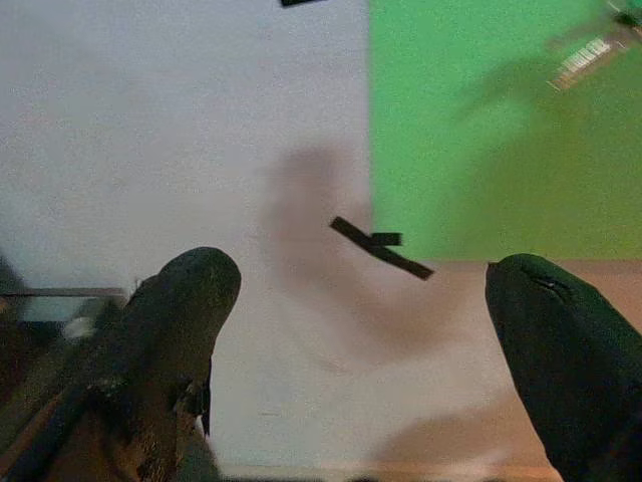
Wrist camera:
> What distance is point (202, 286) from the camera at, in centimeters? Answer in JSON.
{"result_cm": 8.4}
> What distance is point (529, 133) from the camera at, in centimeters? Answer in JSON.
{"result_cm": 33.5}
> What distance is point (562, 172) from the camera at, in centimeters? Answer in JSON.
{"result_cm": 35.5}
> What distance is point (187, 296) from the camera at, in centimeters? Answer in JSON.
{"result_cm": 7.7}
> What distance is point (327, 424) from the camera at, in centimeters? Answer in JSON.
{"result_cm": 64.8}
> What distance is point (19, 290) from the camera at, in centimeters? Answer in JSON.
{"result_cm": 48.7}
